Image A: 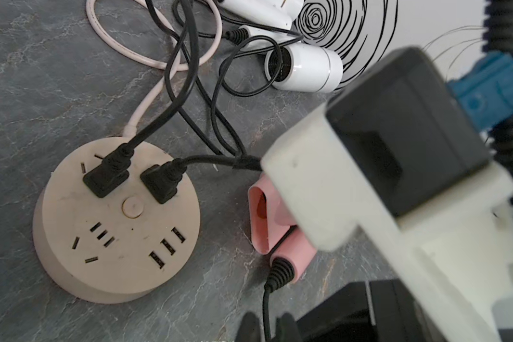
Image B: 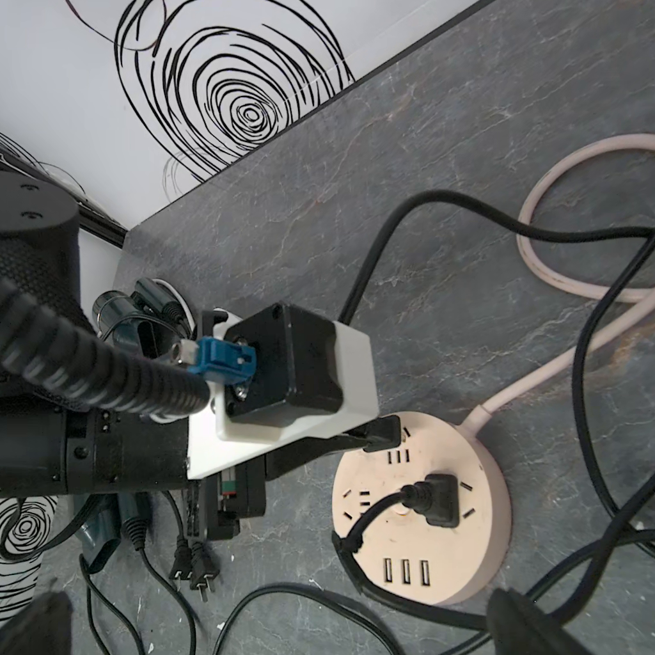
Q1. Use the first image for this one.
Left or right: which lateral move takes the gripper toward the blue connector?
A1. right

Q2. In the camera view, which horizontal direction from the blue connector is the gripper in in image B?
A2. right

